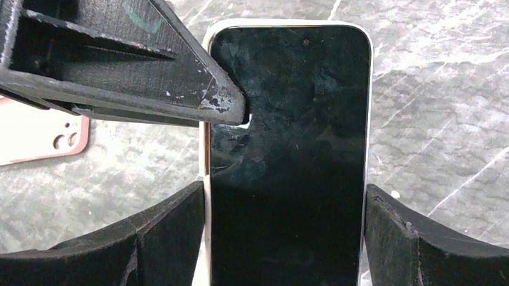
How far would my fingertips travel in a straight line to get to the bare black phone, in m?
about 0.025m
